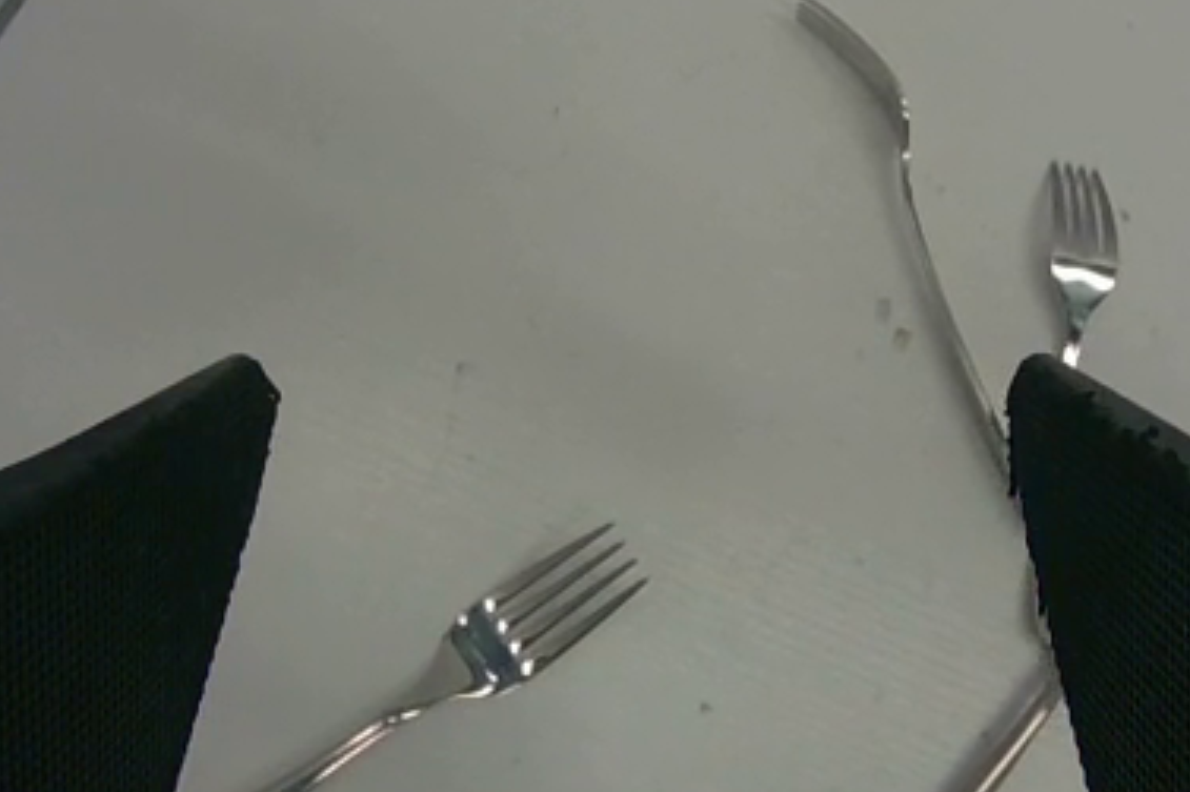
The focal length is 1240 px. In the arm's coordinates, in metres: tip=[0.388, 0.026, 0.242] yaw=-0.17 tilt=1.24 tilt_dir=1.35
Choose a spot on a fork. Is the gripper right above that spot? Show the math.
Fork: pixel (516, 635)
Going straight down, the gripper lands at: (531, 625)
Gap right in the picture ≈ -0.004 m
Gap up in the picture ≈ -0.003 m
Picture right, in the arm's axes = (cos(yaw), sin(yaw)) = (cos(-0.17), sin(-0.17)) = (0.986, -0.169)
Picture up, in the arm's axes = (-sin(yaw), cos(yaw)) = (0.169, 0.986)
Move = gap right × picture right + gap up × picture up = -0.004 × (0.986, -0.169) + (-0.003) × (0.169, 0.986) = (-0.004, -0.002) m
New position = tip + move = (0.388, 0.026) + (-0.004, -0.002) = (0.384, 0.024) m
Length of the move = √((-0.004)² + (-0.002)²) = 0.004 m
Lined up (within 0.02 m)? 0.004 < 0.02, so yes
